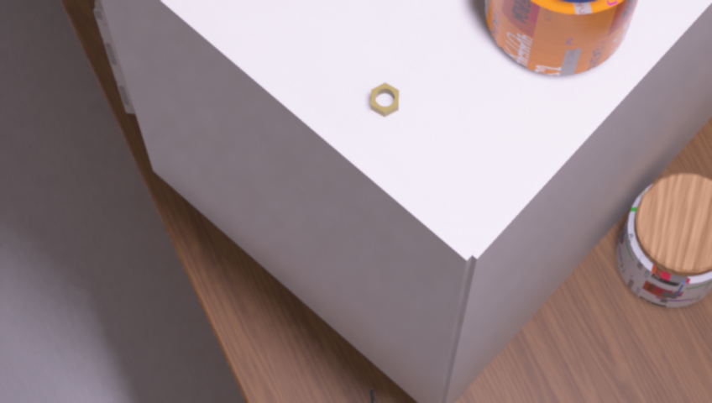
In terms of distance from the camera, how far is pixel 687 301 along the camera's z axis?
149.1cm

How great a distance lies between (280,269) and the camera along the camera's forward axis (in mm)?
1476

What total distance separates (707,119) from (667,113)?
0.818 feet

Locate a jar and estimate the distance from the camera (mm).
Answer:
(669, 242), 1426 mm

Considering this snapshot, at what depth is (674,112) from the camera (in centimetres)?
133.7

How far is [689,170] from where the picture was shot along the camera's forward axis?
1.545 m

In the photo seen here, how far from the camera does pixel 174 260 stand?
2.160 metres

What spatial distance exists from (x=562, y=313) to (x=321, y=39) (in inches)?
18.69

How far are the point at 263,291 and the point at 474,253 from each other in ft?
1.532

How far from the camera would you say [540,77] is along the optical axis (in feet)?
3.616

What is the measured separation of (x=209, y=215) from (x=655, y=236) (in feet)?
1.154

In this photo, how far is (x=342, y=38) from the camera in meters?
1.110

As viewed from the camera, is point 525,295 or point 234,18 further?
point 525,295

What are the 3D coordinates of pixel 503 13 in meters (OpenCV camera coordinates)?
(0.082, -0.105, 1.060)

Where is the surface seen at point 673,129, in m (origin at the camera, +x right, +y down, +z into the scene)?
(0.234, -0.053, 1.407)

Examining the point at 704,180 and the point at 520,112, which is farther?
the point at 704,180

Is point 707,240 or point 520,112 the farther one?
point 707,240

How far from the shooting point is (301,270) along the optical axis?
1420 mm
